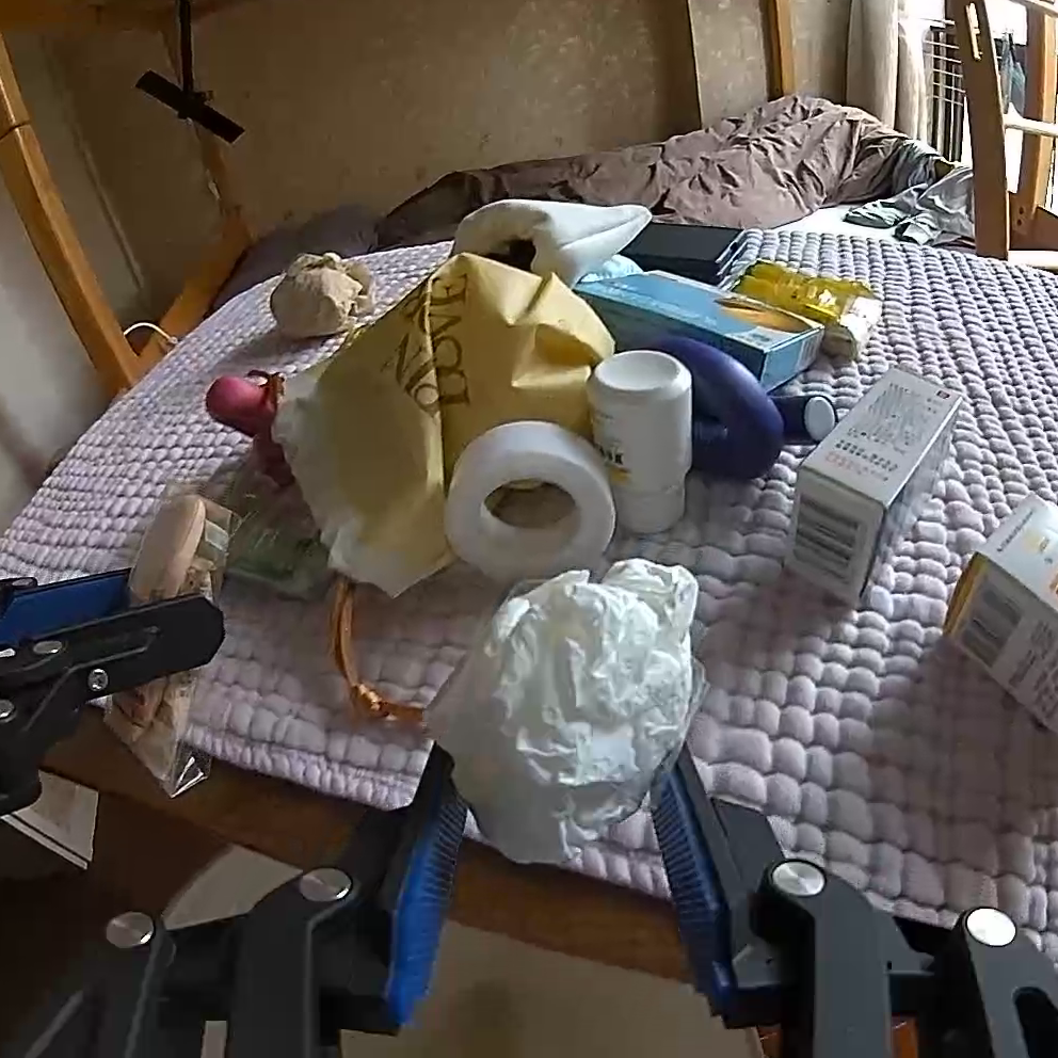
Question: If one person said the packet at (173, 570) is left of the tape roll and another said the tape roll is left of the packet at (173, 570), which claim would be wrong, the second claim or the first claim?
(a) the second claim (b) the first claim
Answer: a

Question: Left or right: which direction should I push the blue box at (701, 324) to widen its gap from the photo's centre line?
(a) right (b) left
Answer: a

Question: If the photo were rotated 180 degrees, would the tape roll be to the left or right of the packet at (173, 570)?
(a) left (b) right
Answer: a

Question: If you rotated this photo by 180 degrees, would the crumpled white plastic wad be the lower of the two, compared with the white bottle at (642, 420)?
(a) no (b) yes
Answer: a

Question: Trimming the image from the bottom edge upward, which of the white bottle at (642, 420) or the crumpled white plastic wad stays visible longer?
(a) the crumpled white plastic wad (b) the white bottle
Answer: b

